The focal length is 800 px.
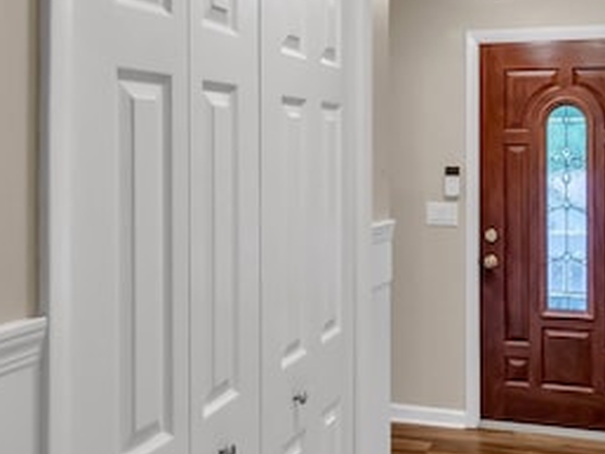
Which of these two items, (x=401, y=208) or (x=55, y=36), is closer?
(x=55, y=36)

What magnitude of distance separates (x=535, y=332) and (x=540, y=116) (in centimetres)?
114

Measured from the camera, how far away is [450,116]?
4.22 metres

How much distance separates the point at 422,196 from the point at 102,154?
10.6 ft

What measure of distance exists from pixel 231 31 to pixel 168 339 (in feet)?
1.93

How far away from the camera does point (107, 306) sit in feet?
4.01

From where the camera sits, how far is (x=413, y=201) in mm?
4334

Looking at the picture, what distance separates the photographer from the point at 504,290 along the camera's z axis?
418 centimetres

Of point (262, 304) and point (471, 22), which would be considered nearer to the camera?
point (262, 304)

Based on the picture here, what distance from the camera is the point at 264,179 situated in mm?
1686

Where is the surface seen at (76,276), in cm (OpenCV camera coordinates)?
(-30, 7, 115)

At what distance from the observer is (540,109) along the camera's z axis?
404cm

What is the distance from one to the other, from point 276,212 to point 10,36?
801mm

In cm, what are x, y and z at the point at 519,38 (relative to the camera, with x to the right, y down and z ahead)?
(114, -99, 405)

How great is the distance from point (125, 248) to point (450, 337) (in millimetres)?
3257

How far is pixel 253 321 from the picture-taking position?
1652mm

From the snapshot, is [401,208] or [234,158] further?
[401,208]

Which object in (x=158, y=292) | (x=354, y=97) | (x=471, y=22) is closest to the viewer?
(x=158, y=292)

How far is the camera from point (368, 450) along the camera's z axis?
2.28 m

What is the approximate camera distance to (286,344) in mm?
1819

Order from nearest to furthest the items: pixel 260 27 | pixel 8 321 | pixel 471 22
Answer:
1. pixel 8 321
2. pixel 260 27
3. pixel 471 22

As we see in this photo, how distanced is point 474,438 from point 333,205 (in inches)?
96.5

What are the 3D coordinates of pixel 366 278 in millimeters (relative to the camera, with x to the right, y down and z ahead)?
(181, 141, 2211)
